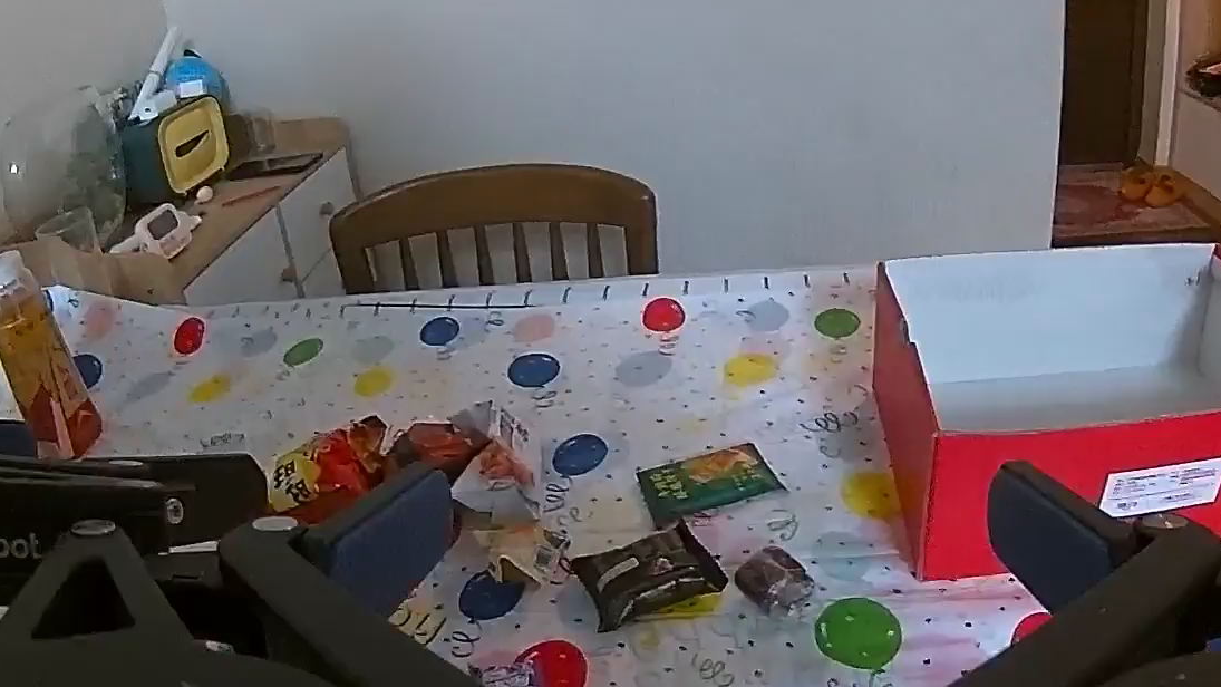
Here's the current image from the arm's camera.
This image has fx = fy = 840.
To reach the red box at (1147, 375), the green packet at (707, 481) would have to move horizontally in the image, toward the right.
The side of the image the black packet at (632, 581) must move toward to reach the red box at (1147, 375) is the right.
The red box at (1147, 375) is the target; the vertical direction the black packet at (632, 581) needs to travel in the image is up.
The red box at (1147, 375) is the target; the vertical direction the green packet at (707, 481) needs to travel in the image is up.
